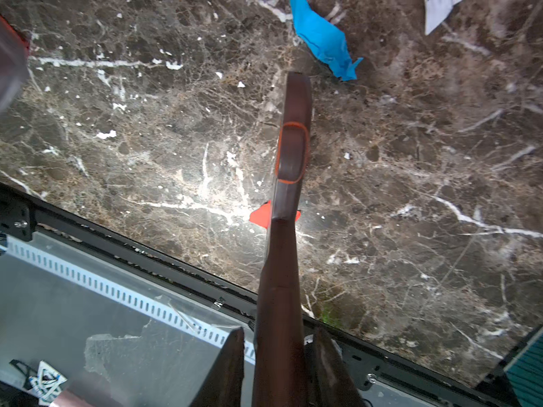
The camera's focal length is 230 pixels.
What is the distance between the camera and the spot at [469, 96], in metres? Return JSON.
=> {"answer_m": 0.240}
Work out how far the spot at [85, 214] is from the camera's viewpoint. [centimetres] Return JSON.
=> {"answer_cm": 36.9}
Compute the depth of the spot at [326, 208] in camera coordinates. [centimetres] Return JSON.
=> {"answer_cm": 29.8}
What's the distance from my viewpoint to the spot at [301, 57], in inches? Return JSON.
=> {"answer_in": 10.2}
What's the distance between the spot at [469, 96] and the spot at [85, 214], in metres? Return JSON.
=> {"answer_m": 0.534}
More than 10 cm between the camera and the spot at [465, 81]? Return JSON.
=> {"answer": true}
